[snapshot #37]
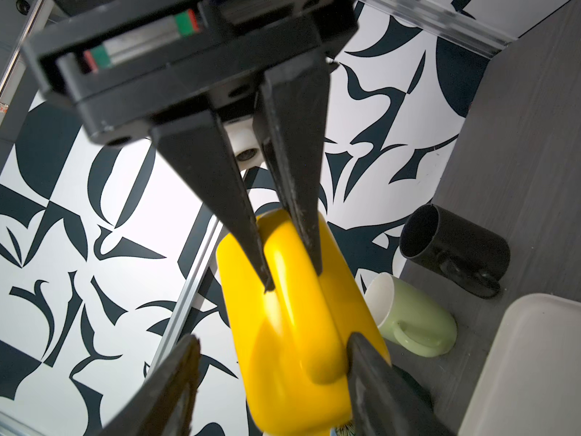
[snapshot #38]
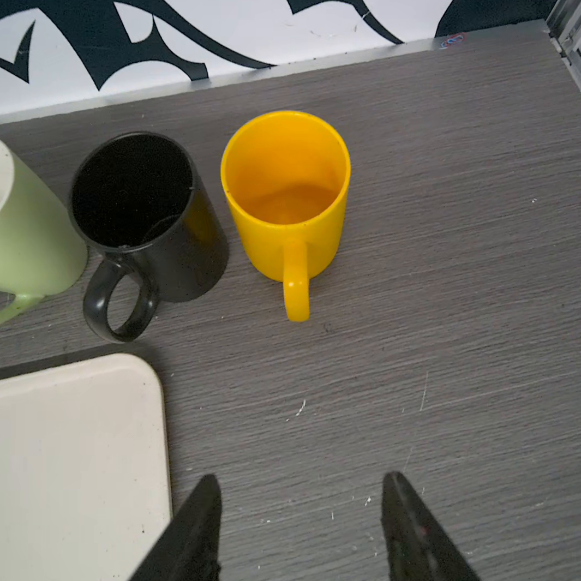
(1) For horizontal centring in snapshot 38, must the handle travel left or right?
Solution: right
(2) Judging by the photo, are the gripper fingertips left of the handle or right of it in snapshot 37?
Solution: left
